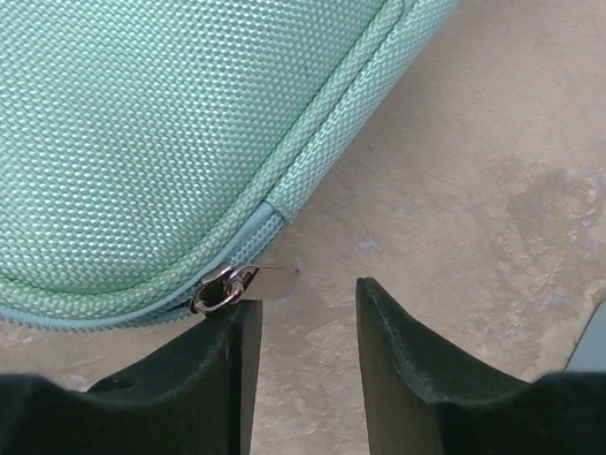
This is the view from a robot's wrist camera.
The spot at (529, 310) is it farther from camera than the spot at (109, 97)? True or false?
True
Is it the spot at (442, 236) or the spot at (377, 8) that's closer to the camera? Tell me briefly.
The spot at (377, 8) is closer.
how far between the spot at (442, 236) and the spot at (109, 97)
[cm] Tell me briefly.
roughly 16.2 cm
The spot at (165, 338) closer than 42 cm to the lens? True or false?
True
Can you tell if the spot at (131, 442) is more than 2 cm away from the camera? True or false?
True
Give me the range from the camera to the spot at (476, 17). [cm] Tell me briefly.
It's roughly 21.6 cm from the lens.
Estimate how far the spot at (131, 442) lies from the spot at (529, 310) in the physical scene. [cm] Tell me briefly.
~23.3 cm
